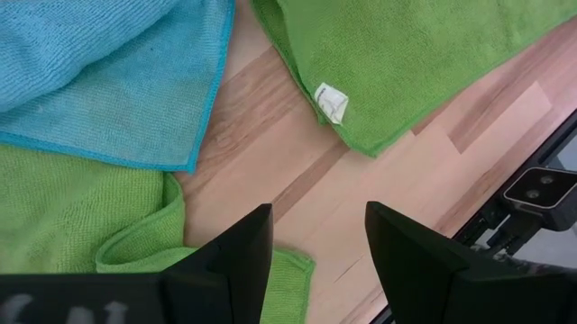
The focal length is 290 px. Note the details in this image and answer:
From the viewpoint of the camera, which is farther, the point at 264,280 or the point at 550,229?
the point at 550,229

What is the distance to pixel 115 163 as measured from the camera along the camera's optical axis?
181mm

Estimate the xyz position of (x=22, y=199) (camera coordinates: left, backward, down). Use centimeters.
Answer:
(16.5, -17.7, 2.1)

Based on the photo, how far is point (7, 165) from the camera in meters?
0.178

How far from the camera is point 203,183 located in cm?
21.5

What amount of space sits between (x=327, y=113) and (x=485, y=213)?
0.186m

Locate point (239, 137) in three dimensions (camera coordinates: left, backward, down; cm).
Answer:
(3.9, -21.9, -2.1)

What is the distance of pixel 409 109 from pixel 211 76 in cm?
16.5

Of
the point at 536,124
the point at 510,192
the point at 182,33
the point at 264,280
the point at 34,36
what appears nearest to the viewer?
the point at 264,280

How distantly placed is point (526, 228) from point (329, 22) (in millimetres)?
232

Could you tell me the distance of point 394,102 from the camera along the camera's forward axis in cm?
24.6

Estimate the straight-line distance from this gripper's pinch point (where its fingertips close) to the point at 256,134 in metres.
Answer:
0.125

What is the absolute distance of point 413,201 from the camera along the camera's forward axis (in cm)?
25.6

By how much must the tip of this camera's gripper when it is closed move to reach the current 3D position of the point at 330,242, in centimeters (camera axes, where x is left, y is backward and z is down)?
(-2.2, -13.2, 4.5)

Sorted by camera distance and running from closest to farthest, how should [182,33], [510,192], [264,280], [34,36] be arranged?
[264,280] < [34,36] < [182,33] < [510,192]

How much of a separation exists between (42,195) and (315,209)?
18.2 cm

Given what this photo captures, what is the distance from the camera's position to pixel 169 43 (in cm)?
19.2

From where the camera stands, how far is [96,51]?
17.4 cm

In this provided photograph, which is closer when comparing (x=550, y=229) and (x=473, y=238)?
(x=550, y=229)

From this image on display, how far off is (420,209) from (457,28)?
16.4 cm

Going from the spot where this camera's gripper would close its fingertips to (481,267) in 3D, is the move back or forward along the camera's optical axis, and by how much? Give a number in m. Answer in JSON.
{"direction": "back", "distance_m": 0.051}

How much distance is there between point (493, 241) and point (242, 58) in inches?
10.25

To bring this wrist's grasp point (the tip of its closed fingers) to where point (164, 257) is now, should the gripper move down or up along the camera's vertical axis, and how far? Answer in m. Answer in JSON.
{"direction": "down", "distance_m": 0.039}

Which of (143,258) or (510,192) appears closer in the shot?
(143,258)

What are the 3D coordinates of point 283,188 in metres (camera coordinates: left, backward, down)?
(0.006, -0.229, 0.018)

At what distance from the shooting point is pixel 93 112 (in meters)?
0.177

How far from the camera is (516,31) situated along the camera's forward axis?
27.0cm
